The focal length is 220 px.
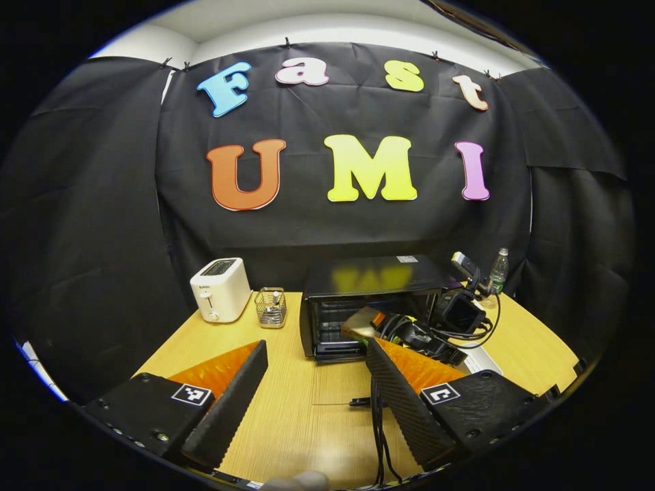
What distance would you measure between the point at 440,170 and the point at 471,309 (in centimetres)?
65.5

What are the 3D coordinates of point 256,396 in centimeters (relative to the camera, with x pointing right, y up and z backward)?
(-12.9, -31.7, -29.3)

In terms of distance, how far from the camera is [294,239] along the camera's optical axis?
2.423ft

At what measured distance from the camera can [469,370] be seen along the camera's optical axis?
27.5cm

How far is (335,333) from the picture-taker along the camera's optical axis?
17.48 inches

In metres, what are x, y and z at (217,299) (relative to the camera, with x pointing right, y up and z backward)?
(-0.283, -0.156, -0.495)

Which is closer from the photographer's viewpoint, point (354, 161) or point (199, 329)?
point (199, 329)

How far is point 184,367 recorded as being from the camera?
1.081ft

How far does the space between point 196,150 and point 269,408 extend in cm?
92.6

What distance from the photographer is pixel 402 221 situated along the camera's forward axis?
74.4 centimetres

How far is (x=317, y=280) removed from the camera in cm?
42.3

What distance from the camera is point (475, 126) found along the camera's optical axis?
645mm

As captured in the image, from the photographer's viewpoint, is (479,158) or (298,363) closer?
(298,363)

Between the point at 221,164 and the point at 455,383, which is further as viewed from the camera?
the point at 221,164

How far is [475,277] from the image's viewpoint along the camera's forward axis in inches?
12.18

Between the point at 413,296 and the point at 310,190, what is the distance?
0.53m

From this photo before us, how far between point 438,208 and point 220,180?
0.81 meters

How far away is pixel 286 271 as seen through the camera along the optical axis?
762 mm

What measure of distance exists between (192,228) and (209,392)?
0.81 m

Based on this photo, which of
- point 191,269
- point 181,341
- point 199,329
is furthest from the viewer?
point 191,269

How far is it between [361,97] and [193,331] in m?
1.07

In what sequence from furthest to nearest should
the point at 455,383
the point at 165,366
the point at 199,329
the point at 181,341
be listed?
the point at 199,329 → the point at 181,341 → the point at 165,366 → the point at 455,383

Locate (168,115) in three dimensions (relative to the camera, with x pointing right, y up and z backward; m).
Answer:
(-0.654, 0.627, -0.558)
